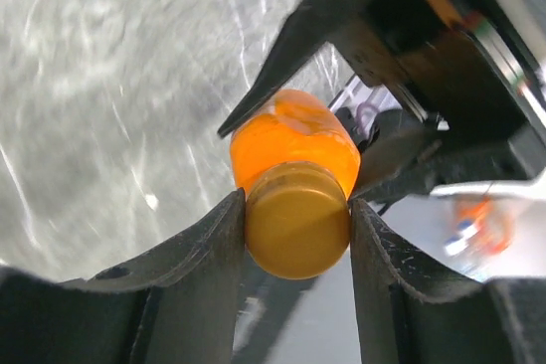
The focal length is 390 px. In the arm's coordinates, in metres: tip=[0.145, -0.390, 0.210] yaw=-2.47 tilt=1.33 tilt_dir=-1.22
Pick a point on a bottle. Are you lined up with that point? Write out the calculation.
Bottle: at (294, 157)
Spot straight below the gripper: (301, 203)
Offset right in the image ≈ 0.001 m
Offset up in the image ≈ 0.019 m
Image right, in the arm's axes = (cos(yaw), sin(yaw)) = (cos(-2.47), sin(-2.47)) = (-0.783, -0.622)
Image up, in the arm's axes = (-sin(yaw), cos(yaw)) = (0.622, -0.783)
Move = offset right × image right + offset up × image up = 0.001 × (-0.783, -0.622) + 0.019 × (0.622, -0.783) = (0.011, -0.015) m
Target = tip + move = (0.145, -0.390) + (0.011, -0.015) = (0.156, -0.405) m
Length of the move = √(0.011² + (-0.015)²) = 0.019 m
Lined up (within 0.02 m)? 0.019 < 0.02, so yes
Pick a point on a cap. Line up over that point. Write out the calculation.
Cap: at (296, 210)
Spot straight below the gripper: (301, 203)
Offset right in the image ≈ -0.012 m
Offset up in the image ≈ -0.005 m
Image right, in the arm's axes = (cos(yaw), sin(yaw)) = (cos(-2.47), sin(-2.47)) = (-0.783, -0.622)
Image up, in the arm's axes = (-sin(yaw), cos(yaw)) = (0.622, -0.783)
Move = offset right × image right + offset up × image up = -0.012 × (-0.783, -0.622) + (-0.005) × (0.622, -0.783) = (0.006, 0.011) m
Target = tip + move = (0.145, -0.390) + (0.006, 0.011) = (0.151, -0.379) m
Length of the move = √(0.006² + 0.011²) = 0.013 m
Already lined up (within 0.02 m)? 0.013 < 0.02, so yes
